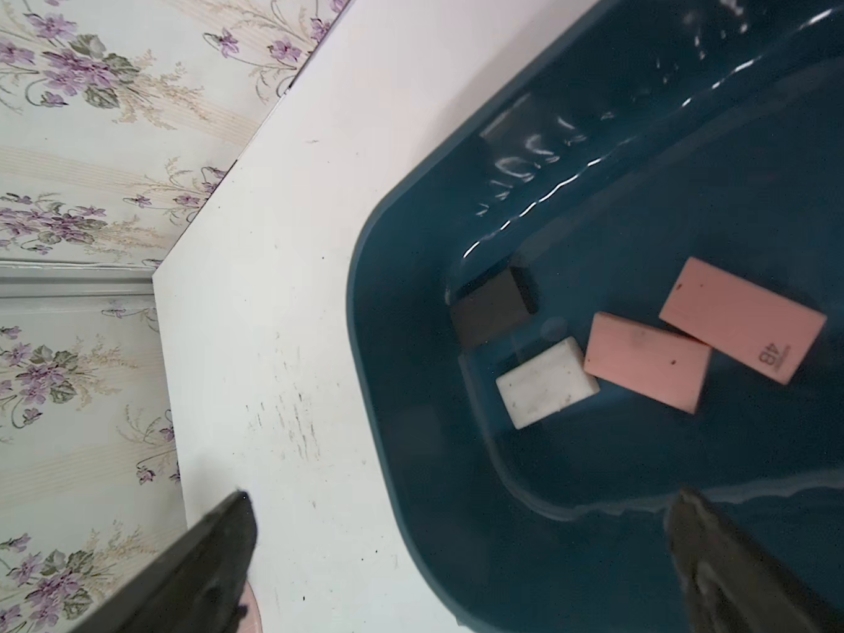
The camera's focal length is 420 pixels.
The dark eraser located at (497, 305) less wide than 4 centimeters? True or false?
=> true
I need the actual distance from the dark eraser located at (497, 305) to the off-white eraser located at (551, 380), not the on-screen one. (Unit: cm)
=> around 4.3 centimeters
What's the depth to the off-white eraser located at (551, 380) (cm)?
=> around 19.0 centimeters
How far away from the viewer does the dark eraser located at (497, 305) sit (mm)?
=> around 209 millimeters
